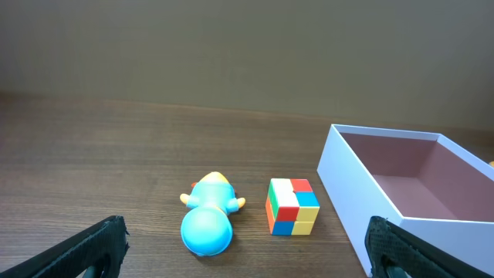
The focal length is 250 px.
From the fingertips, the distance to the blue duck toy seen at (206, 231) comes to 167 millimetres.
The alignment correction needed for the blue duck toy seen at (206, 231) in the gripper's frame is 40 millimetres left and 118 millimetres down.
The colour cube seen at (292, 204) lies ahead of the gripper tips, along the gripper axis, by 151 millimetres.
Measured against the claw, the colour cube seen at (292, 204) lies right.
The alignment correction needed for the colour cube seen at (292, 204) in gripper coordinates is 50 millimetres right and 117 millimetres down.
